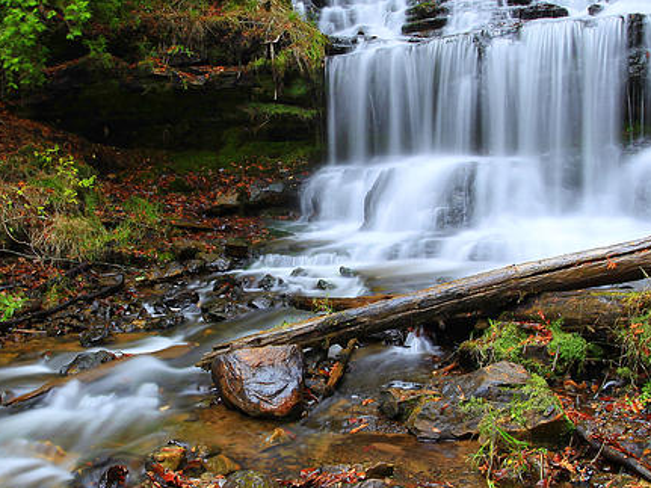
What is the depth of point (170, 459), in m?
4.453
